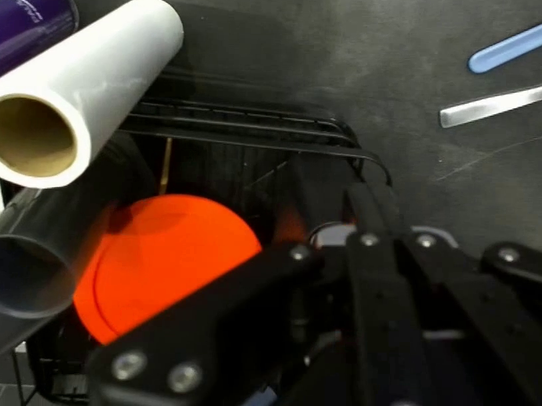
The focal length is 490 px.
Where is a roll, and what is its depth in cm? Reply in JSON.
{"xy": [73, 117], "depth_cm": 20.3}
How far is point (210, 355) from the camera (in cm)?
8.8
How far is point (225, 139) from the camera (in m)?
0.306
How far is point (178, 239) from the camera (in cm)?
40.0
